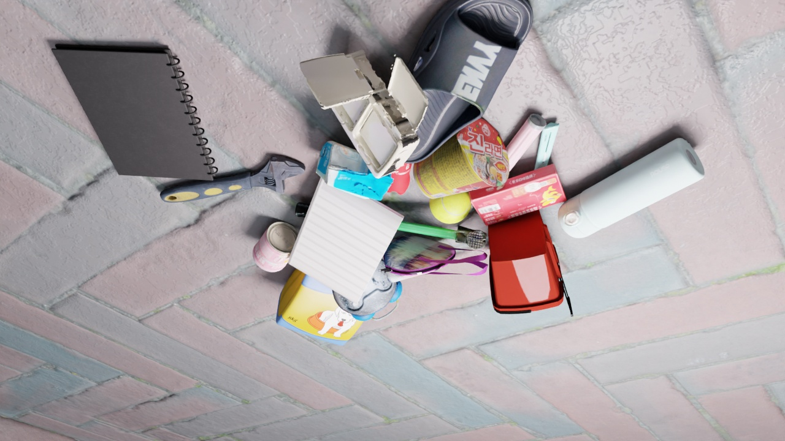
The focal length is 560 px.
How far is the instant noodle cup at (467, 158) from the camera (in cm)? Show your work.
Edge pixels: (424, 194), (502, 141)
Physical size ≈ 13.6 cm
Size in pixels = √((502 − 424)² + (194 − 141)²) = 94 px
Depth = focal length × physical size ÷ size in pixels = 560 × 13.6 ÷ 94 = 81.0 cm
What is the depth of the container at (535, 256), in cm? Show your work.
Edge pixels: (530, 212), (530, 312)
Physical size ≈ 16.9 cm
Size in pixels = 312 − 212 = 100 px
Depth = focal length × physical size ÷ size in pixels = 560 × 16.9 ÷ 100 = 94.6 cm
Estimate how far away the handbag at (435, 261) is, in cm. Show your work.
Edge pixels: (383, 262), (486, 253)
Physical size ≈ 17.2 cm
Size in pixels = √((486 − 383)² + (262 − 253)²) = 103 px
Depth = focal length × physical size ÷ size in pixels = 560 × 17.2 ÷ 103 = 93.5 cm
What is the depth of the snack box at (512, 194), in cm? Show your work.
Edge pixels: (475, 209), (560, 181)
Physical size ≈ 13.8 cm
Size in pixels = √((560 − 475)² + (209 − 181)²) = 89 px
Depth = focal length × physical size ÷ size in pixels = 560 × 13.8 ÷ 89 = 86.8 cm
